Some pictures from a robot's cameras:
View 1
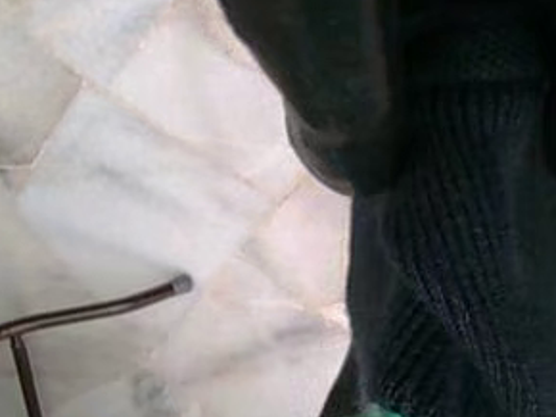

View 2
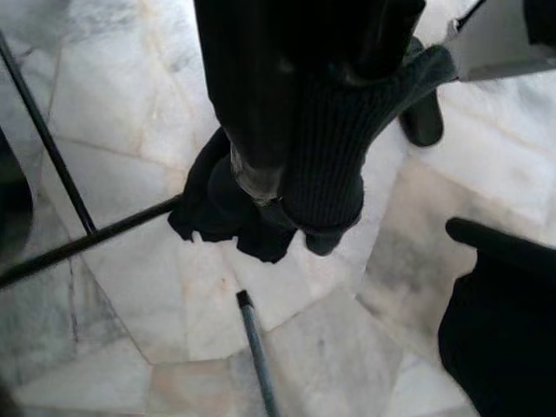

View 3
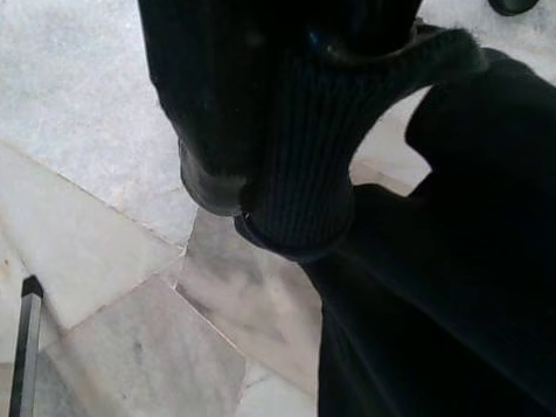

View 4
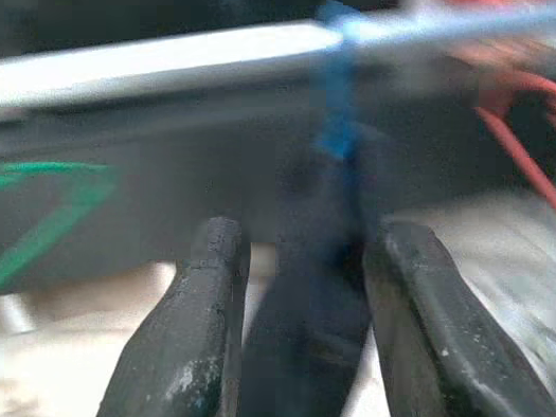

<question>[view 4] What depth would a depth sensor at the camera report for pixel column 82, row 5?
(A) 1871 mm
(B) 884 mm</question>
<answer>(B)</answer>
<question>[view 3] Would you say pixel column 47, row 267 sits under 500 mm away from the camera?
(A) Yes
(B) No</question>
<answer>(B)</answer>
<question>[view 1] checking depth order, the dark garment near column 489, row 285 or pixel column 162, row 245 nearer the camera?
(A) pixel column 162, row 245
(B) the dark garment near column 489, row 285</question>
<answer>(B)</answer>
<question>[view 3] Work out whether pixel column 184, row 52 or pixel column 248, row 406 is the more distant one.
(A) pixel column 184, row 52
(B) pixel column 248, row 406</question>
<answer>(B)</answer>
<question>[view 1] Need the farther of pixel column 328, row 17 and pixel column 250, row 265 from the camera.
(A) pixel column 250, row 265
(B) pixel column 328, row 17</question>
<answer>(A)</answer>
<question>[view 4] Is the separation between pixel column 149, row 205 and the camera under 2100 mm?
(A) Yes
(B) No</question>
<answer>(A)</answer>
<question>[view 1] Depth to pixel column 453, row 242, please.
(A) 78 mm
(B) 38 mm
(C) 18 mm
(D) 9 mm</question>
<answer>(A)</answer>
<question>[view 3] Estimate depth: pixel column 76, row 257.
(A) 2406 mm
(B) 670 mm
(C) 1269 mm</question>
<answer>(B)</answer>
